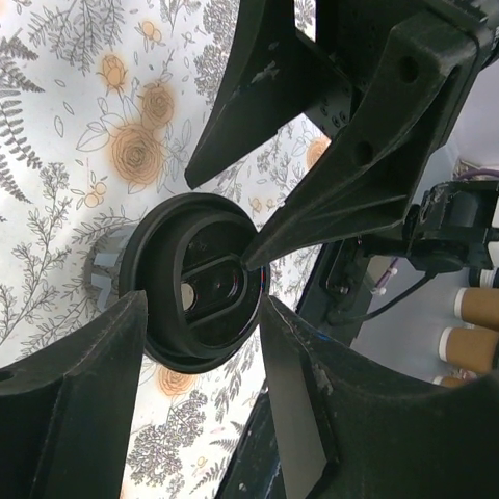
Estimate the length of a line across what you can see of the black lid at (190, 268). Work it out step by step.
Physical size: about 8.4 cm
Edges: (159, 204), (232, 355)
Size in pixels = sqrt((232 - 159)^2 + (355 - 204)^2) = 168 px
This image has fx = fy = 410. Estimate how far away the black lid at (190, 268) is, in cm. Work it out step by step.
Depth = focal length * physical size / size in pixels = 410 * 8.4 / 168 = 20.5 cm
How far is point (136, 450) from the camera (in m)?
0.309
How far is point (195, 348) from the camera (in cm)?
18.4
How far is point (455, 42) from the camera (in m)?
0.115
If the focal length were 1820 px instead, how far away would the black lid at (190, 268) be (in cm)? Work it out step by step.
Depth = focal length * physical size / size in pixels = 1820 * 8.4 / 168 = 91.0 cm
